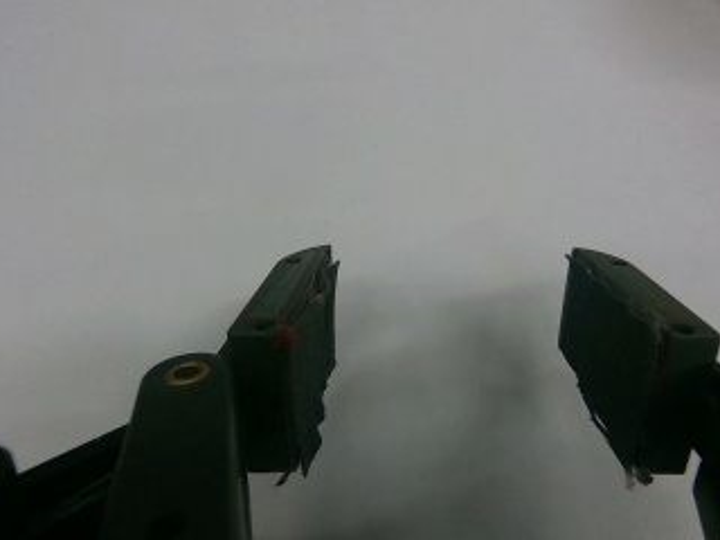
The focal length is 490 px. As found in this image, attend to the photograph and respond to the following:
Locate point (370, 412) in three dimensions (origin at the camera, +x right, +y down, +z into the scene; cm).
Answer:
(0.3, 3.3, 11.4)

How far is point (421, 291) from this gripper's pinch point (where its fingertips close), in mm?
19

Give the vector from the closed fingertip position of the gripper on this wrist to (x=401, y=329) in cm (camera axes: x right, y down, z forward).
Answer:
(-0.9, 0.8, 1.3)

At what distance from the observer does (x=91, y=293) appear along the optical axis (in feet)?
0.448

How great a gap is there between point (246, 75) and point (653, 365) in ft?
0.556

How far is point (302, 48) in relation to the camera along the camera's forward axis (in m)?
0.194

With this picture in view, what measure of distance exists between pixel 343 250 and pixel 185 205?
5.1 cm

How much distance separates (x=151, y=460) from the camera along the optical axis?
0.054 m

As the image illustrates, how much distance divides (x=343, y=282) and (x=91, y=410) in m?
0.066

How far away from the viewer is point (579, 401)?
0.111 m

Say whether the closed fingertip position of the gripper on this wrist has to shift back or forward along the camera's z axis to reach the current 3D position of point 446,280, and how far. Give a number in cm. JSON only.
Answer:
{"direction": "forward", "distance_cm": 2.0}

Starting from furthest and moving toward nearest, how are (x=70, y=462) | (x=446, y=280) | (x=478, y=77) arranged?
(x=478, y=77) → (x=446, y=280) → (x=70, y=462)

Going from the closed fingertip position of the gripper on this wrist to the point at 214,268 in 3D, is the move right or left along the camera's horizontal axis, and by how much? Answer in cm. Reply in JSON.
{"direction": "left", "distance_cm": 6.0}

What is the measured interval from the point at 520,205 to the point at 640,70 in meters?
0.089

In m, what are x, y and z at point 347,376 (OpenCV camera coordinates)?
(-0.003, 0.026, 0.119)

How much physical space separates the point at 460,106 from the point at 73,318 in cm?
13.5

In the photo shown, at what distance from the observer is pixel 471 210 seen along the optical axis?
144 millimetres

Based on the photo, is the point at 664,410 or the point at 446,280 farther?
the point at 446,280

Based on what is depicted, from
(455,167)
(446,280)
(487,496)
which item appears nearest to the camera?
(487,496)

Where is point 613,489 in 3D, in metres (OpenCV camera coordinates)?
(0.055, 0.047, 0.100)

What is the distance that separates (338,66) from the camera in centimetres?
18.6

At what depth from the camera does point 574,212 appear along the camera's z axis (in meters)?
0.141

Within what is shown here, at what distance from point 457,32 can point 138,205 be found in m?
0.139

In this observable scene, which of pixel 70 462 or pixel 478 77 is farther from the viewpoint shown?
pixel 478 77

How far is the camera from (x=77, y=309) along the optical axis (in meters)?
0.134

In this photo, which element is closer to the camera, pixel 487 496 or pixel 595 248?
pixel 487 496

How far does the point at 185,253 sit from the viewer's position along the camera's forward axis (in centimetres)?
14.2
